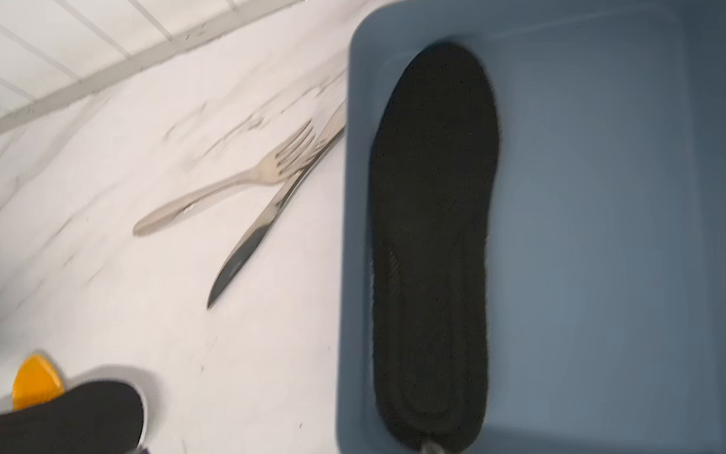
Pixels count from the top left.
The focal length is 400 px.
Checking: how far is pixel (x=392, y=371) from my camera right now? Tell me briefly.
The camera is 252mm from pixel (x=392, y=371).

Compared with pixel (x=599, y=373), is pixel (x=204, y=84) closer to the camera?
nope

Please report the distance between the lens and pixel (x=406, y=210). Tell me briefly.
About 270mm.

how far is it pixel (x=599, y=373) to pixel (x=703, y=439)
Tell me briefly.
My estimate is 46mm.

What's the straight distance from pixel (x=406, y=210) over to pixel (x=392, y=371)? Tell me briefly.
It's about 96mm.

